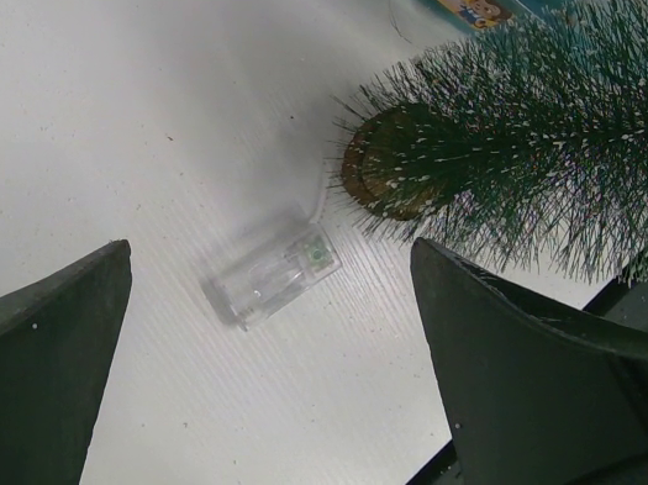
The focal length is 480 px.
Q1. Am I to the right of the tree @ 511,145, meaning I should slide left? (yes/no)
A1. No

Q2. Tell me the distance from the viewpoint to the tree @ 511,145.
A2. 0.206 m

